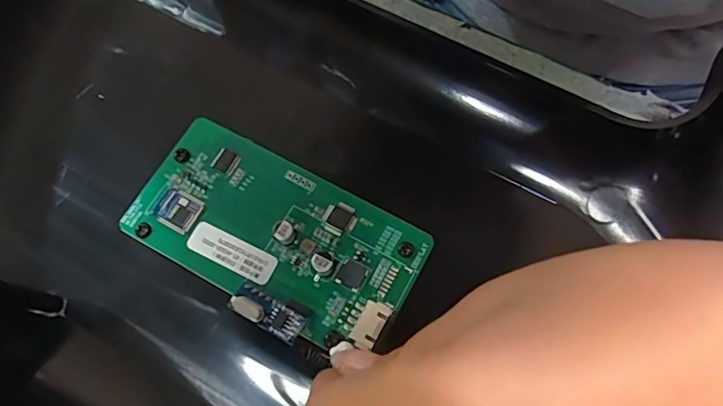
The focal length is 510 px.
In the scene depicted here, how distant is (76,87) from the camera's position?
29.4cm

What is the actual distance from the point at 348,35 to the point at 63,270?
0.770ft

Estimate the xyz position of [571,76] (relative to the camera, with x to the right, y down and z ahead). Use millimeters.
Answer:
(84, -51, 205)

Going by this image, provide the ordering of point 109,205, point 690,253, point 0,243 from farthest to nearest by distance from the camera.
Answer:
point 109,205 > point 0,243 > point 690,253

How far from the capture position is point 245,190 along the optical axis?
17.3cm

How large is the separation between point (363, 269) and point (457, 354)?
7.4 cm

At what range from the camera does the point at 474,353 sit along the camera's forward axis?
0.091m

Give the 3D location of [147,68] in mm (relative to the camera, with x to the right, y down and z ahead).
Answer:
(-134, -84, 320)

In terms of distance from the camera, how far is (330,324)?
6.22 inches

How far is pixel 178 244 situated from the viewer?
16.6 centimetres

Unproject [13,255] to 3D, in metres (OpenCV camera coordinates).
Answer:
(-0.185, 0.028, 0.273)

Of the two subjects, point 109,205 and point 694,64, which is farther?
point 694,64

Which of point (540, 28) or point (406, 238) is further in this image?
point (540, 28)

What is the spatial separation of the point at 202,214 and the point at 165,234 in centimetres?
1.3

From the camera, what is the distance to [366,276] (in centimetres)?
16.3

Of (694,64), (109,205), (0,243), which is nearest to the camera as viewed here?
(0,243)

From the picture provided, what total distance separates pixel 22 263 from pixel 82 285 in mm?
33

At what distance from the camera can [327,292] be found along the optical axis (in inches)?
6.35

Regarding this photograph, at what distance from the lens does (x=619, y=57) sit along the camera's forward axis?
1.223ft

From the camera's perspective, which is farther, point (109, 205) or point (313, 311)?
point (109, 205)

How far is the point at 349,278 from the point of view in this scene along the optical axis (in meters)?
0.162

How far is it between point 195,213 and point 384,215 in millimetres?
62

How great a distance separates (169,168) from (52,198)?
0.158 meters
